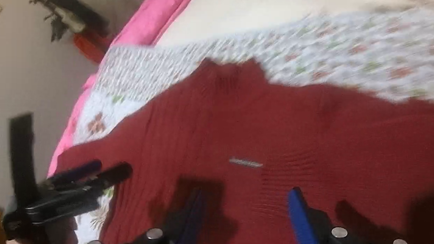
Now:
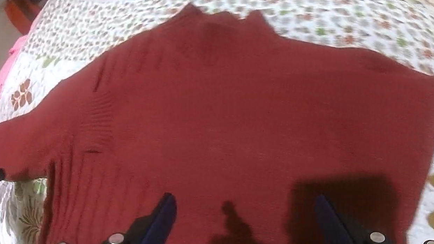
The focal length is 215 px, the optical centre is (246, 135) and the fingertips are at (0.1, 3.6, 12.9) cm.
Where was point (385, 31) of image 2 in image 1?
[355, 57]
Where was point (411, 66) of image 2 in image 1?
[372, 92]
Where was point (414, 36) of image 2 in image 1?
[387, 54]
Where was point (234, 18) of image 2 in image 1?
[236, 68]
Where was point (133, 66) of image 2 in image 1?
[172, 109]
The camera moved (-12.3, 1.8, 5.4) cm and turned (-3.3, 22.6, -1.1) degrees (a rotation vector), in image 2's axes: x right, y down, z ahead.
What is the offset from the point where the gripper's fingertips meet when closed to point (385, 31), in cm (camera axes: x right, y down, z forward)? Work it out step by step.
Same point in image 1: (355, 57)
Lens distortion: too large to triangulate
Depth by eye: about 18.9 cm
Right of the camera: about 16.2 cm
Down from the camera: about -12.1 cm
Offset = (right, down, depth) - fingertips = (16.2, -12.1, 18.9) - (0.1, 3.6, 12.9) = (16.1, -15.7, 6.0) cm
Between the fingers? no
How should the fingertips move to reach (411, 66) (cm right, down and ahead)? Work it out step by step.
Same point in image 1: (372, 92)
Lens distortion: too large to triangulate
Depth by eye: about 16.9 cm
Right of the camera: about 17.5 cm
Down from the camera: about -7.4 cm
Offset = (right, down, depth) - fingertips = (17.5, -7.4, 16.9) - (0.1, 3.6, 12.9) = (17.4, -11.0, 4.0) cm
Between the fingers? no
